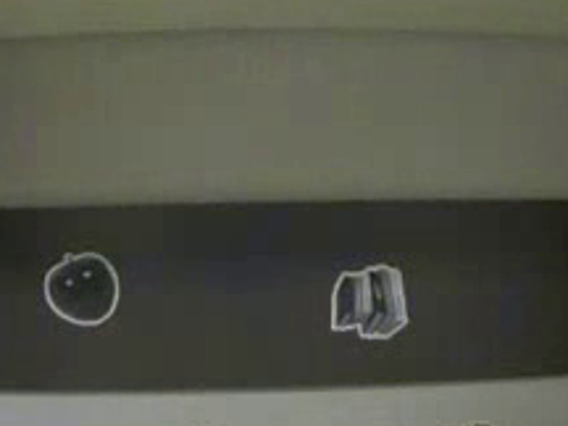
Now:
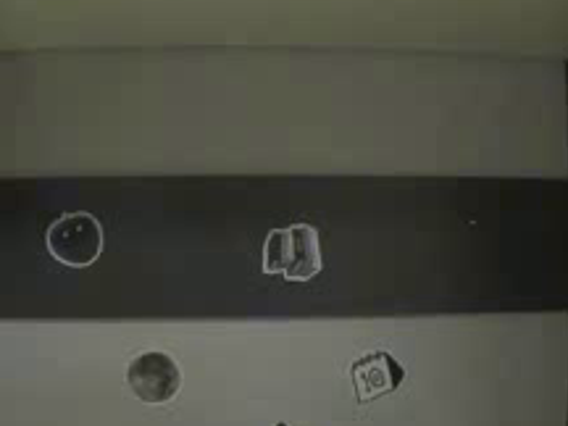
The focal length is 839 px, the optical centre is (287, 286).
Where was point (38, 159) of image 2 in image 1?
[30, 183]
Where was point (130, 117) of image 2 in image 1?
[149, 125]
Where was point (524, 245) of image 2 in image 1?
out of view
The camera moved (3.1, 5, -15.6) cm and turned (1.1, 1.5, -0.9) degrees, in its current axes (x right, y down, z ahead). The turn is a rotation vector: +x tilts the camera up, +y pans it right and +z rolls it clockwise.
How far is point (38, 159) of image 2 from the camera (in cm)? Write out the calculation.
Match in image 1: (30, 183)
Lens distortion: too large to triangulate
Depth ≈ 63.1 cm
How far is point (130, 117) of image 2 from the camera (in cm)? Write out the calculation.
Match in image 1: (149, 125)
Lens distortion: too large to triangulate
Depth ≈ 63.8 cm
